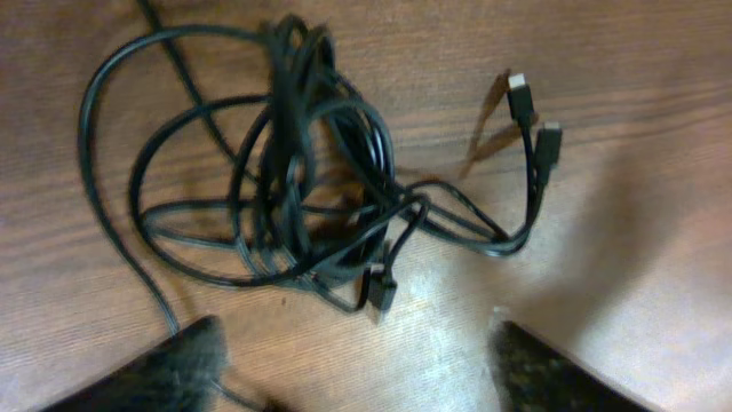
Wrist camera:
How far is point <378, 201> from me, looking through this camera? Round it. approximately 17 centimeters
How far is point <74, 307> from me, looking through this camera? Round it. approximately 15 centimeters
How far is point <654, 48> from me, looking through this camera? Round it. approximately 22 centimeters
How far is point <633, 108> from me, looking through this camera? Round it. approximately 22 centimeters
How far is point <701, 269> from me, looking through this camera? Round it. approximately 28 centimeters
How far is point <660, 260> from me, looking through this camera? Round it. approximately 26 centimeters
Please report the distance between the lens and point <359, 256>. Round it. approximately 16 centimeters
